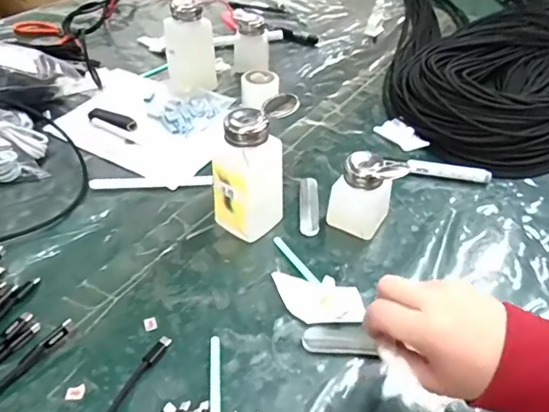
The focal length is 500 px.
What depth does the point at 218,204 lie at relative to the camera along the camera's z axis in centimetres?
49.4

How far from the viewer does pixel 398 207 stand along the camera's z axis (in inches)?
21.49

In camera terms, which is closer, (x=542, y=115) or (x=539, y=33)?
(x=542, y=115)

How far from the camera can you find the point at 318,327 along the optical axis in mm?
415

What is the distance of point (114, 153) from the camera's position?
2.022 ft

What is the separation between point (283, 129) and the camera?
67.2 cm

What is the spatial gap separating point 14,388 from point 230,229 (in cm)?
22.2

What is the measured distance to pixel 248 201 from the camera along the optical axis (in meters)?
0.47

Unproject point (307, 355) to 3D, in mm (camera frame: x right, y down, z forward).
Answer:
(27, 122, 404)

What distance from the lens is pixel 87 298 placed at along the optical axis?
448 mm

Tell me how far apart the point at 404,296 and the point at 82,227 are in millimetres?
349

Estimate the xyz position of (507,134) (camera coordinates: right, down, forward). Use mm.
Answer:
(286, -88, 590)

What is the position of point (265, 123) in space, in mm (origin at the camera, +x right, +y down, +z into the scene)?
(-8, -73, 443)

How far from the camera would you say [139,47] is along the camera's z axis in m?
0.84

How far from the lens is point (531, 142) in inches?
23.62

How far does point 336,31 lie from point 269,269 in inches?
24.80

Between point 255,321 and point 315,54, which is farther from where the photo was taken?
point 315,54

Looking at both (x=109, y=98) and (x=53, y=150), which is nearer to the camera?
(x=53, y=150)

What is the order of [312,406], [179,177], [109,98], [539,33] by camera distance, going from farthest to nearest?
[539,33] > [109,98] > [179,177] > [312,406]

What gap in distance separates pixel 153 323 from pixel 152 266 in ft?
0.21

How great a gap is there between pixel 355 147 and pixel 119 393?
0.40 m

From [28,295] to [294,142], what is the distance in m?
0.35

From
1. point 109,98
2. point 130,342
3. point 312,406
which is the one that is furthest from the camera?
point 109,98
